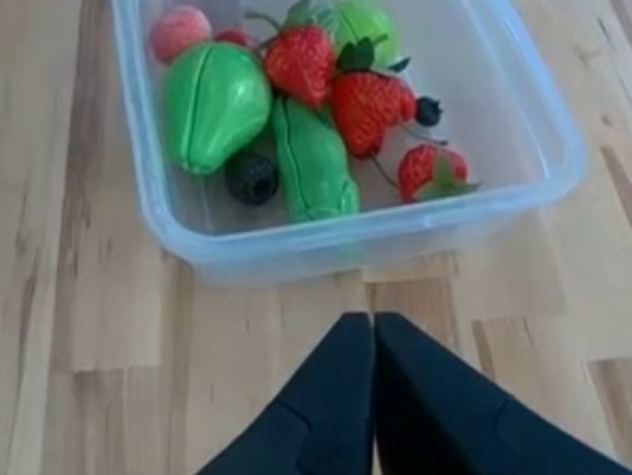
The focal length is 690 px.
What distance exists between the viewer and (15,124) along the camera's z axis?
0.334m

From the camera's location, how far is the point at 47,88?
0.346 m

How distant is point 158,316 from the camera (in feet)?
0.960

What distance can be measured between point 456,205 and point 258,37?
0.148 metres

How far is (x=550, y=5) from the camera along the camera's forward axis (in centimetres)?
41.4

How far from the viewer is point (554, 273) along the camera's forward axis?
0.321 m

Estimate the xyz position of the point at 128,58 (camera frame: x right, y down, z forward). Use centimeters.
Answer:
(-7.6, -7.2, 27.8)

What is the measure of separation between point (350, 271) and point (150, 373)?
0.318 ft

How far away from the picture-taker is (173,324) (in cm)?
29.1

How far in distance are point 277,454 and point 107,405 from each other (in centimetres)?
22.8

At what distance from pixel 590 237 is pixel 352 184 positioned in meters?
0.121

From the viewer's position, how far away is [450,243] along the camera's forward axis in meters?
0.314

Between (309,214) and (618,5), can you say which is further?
(618,5)

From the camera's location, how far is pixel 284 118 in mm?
317

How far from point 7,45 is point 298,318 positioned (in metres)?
0.214

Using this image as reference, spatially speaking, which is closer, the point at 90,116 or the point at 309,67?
the point at 309,67

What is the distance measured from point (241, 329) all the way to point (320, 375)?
215 millimetres

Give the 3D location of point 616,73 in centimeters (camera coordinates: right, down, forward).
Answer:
(17.0, -9.3, 39.0)

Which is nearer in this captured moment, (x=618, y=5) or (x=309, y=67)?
(x=309, y=67)

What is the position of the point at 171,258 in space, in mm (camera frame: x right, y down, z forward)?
(-64, 9, 306)

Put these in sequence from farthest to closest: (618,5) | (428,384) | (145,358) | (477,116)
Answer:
(618,5)
(477,116)
(145,358)
(428,384)

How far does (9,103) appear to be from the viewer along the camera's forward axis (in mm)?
340

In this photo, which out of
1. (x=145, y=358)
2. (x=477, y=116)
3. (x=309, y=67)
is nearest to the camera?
(x=145, y=358)
